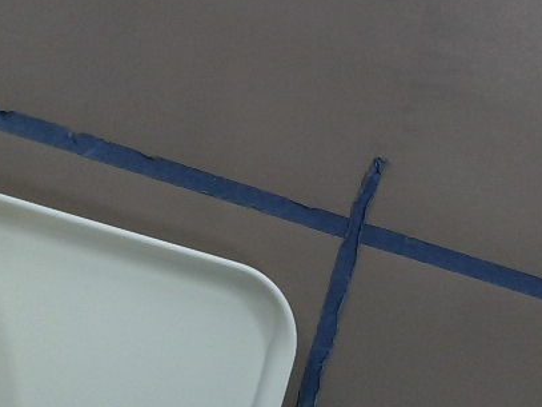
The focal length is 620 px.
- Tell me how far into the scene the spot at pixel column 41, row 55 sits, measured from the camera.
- around 0.281 m
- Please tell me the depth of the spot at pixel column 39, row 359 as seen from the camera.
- around 0.267 m
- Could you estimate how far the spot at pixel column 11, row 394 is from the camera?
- around 0.265 m
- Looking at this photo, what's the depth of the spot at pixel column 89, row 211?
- around 0.277 m
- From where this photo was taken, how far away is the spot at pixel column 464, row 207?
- around 0.298 m
